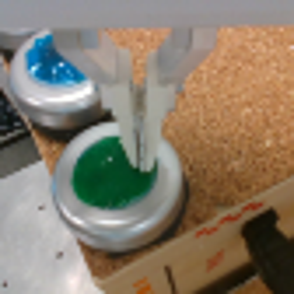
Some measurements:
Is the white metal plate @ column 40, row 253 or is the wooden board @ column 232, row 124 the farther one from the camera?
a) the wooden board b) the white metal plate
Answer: b) the white metal plate
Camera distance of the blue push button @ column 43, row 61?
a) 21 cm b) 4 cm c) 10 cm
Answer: a) 21 cm
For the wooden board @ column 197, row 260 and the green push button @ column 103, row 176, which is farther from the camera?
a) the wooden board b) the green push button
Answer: a) the wooden board
